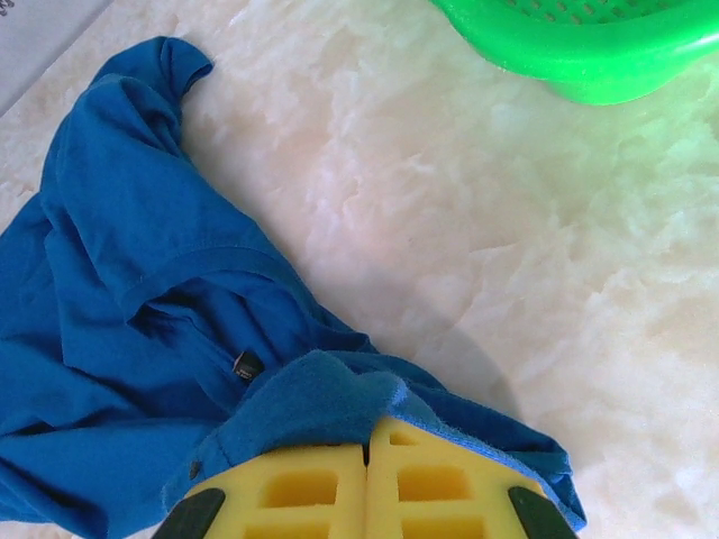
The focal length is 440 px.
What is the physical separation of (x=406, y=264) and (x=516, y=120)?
93mm

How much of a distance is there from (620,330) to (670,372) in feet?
0.078

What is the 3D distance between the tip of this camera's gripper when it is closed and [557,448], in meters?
0.129

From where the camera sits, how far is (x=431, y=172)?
0.242 meters

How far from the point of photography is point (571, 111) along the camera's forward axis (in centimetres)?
21.3

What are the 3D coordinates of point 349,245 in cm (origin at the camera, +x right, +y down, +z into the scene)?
(-0.6, -1.7, 25.8)

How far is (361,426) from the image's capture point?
82 mm

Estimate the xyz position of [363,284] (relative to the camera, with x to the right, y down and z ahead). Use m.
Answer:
(0.002, 0.006, 0.250)

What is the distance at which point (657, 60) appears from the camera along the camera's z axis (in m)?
0.118

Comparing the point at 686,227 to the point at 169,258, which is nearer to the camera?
the point at 686,227

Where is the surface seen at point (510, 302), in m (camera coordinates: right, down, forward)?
(0.073, 0.014, 0.213)

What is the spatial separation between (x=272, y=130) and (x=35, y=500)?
0.966 ft

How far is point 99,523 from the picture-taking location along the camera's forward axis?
0.283m

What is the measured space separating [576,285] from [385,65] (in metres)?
0.168

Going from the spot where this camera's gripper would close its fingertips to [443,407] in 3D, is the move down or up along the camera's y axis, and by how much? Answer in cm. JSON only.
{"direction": "down", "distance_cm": 2.4}

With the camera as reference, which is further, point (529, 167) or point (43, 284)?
point (43, 284)

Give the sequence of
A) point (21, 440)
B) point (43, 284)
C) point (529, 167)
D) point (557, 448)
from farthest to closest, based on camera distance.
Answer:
1. point (43, 284)
2. point (21, 440)
3. point (529, 167)
4. point (557, 448)

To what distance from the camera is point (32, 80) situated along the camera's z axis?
0.469m

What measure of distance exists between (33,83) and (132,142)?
0.977ft

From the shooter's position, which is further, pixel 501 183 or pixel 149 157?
pixel 149 157

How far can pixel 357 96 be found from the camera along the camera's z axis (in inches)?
10.69

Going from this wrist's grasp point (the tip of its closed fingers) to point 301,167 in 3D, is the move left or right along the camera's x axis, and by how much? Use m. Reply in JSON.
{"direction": "left", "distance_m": 0.038}

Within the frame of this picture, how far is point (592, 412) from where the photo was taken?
0.190 metres

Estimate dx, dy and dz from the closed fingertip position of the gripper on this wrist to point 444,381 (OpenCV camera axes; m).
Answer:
(0.042, 0.018, 0.128)

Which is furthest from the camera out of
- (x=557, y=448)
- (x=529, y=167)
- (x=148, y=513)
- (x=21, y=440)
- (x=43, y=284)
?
(x=43, y=284)

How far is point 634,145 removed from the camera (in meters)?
0.199
